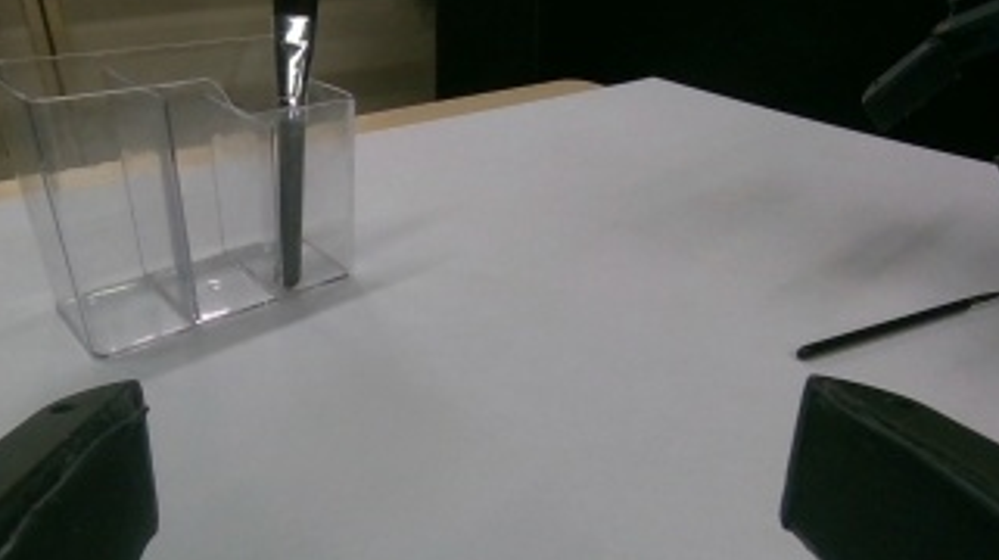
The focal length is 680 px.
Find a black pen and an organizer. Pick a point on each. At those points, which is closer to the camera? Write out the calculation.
Black pen: pixel (922, 318), depth ≈ 31.8 cm
Organizer: pixel (138, 126), depth ≈ 23.1 cm
Compare the depths: 23.1 < 31.8
Answer: organizer
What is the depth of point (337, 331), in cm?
29.4
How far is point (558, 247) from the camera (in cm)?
37.1
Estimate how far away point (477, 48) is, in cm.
145.7
